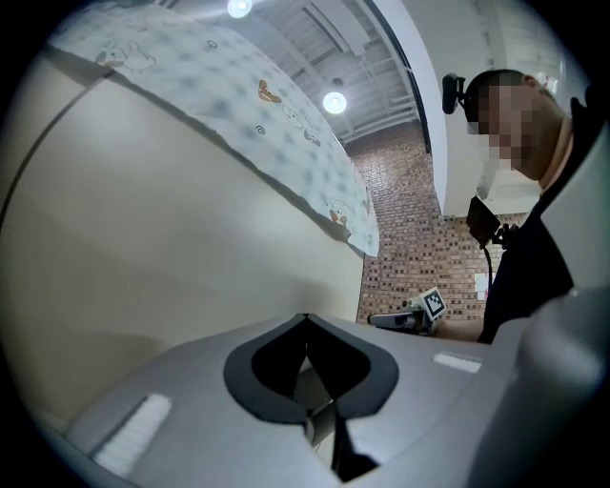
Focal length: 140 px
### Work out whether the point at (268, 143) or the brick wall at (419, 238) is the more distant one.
The brick wall at (419, 238)

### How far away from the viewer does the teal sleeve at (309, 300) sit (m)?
I don't see the teal sleeve anywhere in the frame.

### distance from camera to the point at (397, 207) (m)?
2.19 metres

